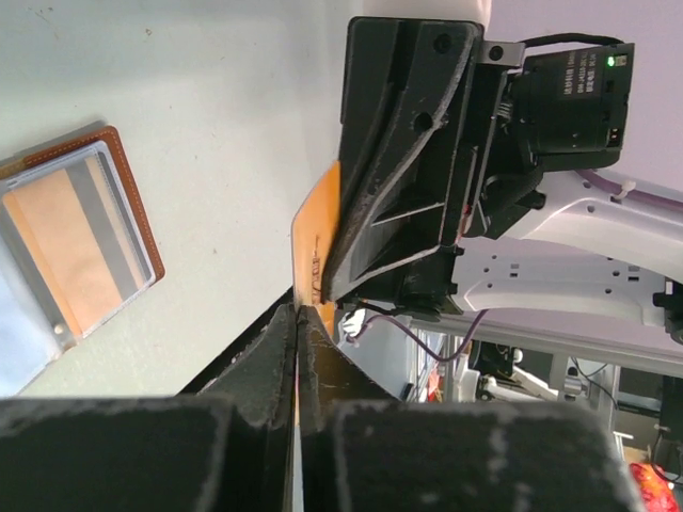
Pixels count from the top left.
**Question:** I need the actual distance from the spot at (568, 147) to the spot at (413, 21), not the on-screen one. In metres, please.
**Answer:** 0.124

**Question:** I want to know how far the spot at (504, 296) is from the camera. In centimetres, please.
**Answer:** 50.4

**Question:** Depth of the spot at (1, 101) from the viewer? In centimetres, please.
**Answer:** 20.2

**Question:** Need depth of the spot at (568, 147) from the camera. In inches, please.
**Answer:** 10.5

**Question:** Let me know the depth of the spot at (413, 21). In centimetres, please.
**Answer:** 19.7

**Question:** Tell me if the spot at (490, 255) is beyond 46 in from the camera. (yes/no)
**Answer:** No.

